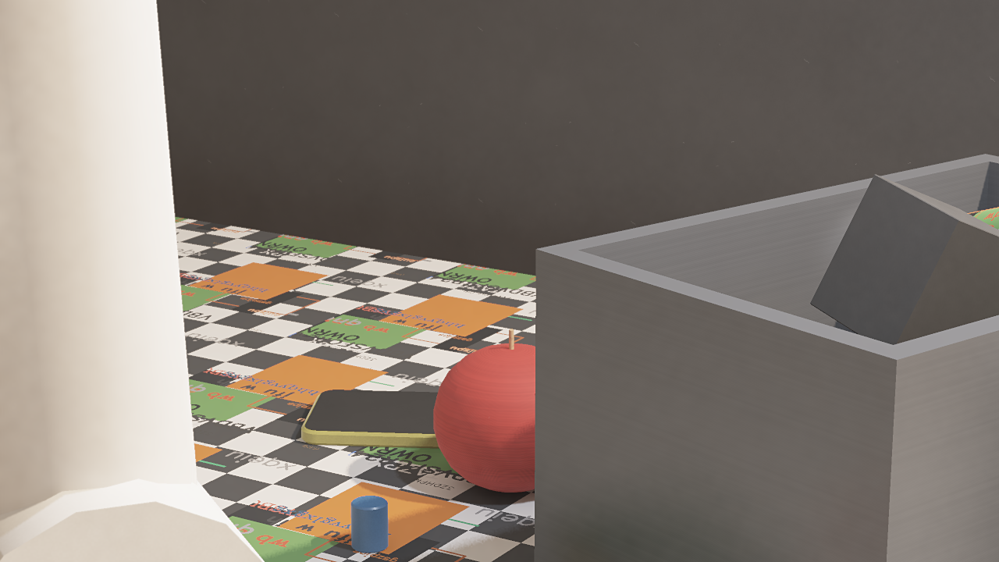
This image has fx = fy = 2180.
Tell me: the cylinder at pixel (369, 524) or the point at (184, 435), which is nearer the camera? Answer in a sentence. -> Comparing the cylinder at pixel (369, 524) and the point at (184, 435), the smaller distance from the camera belongs to the point at (184, 435).
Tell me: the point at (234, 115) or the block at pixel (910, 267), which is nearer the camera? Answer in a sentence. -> Comparing the point at (234, 115) and the block at pixel (910, 267), the smaller distance from the camera belongs to the block at pixel (910, 267).
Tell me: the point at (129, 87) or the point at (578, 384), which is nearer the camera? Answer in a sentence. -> Comparing the point at (129, 87) and the point at (578, 384), the smaller distance from the camera belongs to the point at (129, 87).
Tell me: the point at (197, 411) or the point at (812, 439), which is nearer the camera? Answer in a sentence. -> Comparing the point at (197, 411) and the point at (812, 439), the smaller distance from the camera belongs to the point at (812, 439).
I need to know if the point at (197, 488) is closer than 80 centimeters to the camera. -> Yes.
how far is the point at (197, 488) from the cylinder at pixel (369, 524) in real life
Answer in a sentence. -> Between the cylinder at pixel (369, 524) and the point at (197, 488), the distance is 41.7 centimeters.
